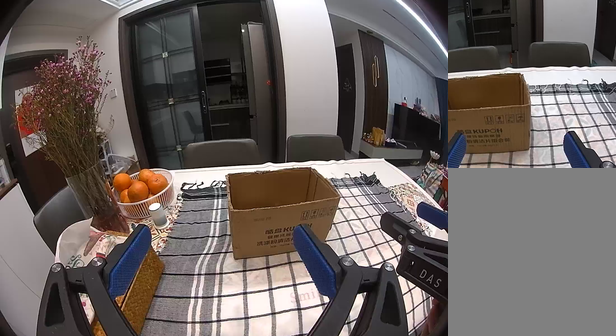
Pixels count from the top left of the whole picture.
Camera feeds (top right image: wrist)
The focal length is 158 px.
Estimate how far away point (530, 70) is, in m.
0.778
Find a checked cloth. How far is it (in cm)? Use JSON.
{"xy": [575, 120], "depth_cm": 46.2}
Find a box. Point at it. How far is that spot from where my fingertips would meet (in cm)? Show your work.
Where the fingertips would meet: pixel (515, 135), depth ≈ 12.9 cm
Box: pixel (484, 113), depth ≈ 30.2 cm
Forward = object depth − fingertip depth = 30.2 − 12.9 = 17.3 cm
Right of the fingertips ≈ -6.0 cm
Down from the fingertips ≈ 0.4 cm
Distance = √(forward² + right² + down²) = √(17.3² + (-6.0)² + 0.4²) = 18.3 cm
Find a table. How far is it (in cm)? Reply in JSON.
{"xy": [600, 72], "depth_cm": 74.2}
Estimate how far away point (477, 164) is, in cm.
35.2
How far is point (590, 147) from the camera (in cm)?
36.9
